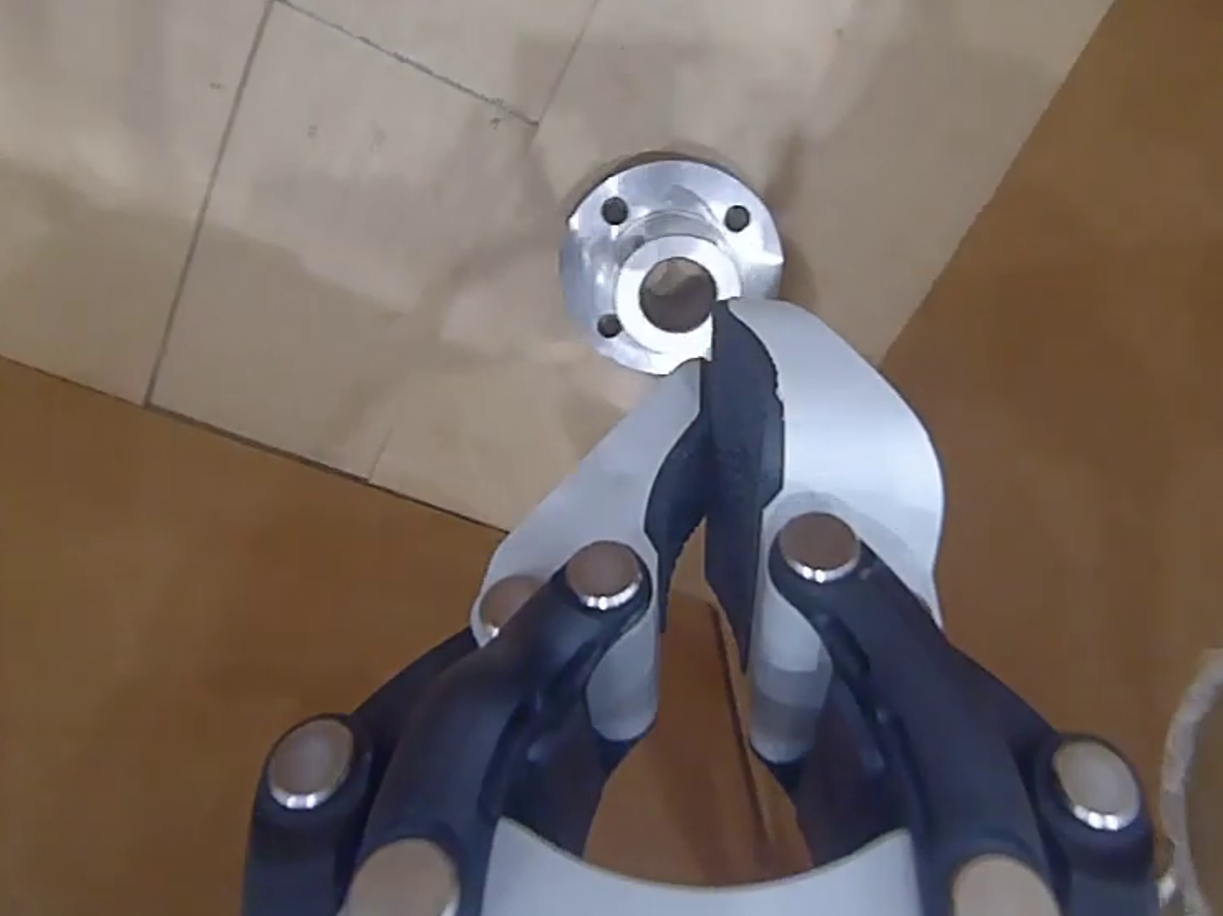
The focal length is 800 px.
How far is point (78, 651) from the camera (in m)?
0.146
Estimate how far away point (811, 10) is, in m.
0.182
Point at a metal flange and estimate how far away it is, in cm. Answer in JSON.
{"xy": [643, 249], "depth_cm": 18.7}
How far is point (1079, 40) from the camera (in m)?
0.192
